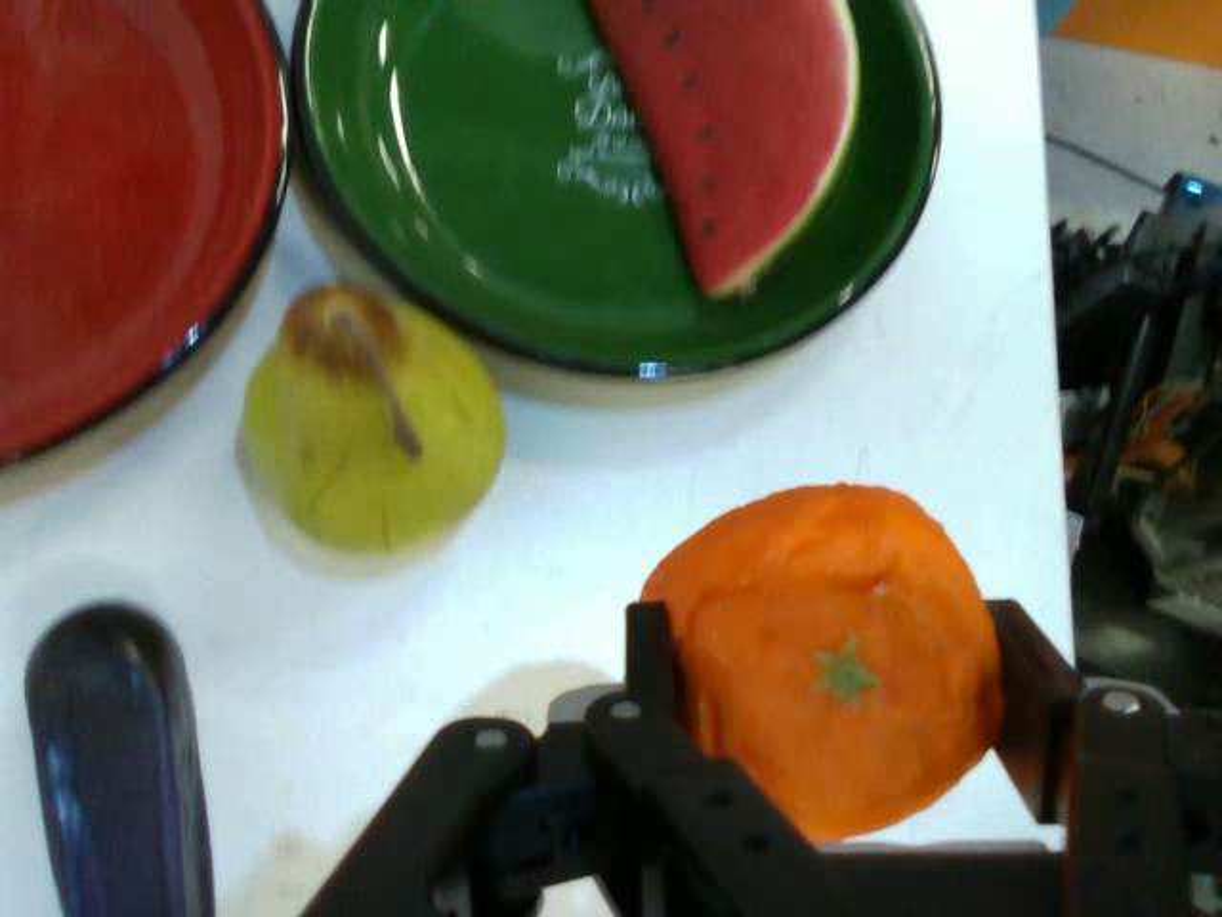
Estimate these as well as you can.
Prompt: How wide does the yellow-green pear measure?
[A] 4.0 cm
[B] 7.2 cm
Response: [B]

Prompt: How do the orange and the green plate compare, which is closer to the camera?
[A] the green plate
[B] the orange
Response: [B]

